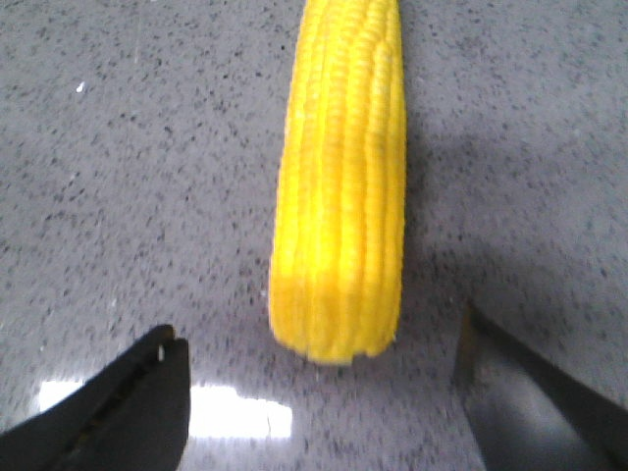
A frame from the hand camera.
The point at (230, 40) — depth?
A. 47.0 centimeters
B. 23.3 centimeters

B. 23.3 centimeters

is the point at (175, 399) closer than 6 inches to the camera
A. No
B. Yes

B. Yes

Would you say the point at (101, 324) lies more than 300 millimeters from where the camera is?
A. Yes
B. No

B. No

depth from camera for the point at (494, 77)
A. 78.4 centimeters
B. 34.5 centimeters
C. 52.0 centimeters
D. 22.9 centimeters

D. 22.9 centimeters

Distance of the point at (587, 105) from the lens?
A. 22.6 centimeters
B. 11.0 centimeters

A. 22.6 centimeters

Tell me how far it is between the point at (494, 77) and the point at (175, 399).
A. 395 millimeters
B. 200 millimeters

B. 200 millimeters

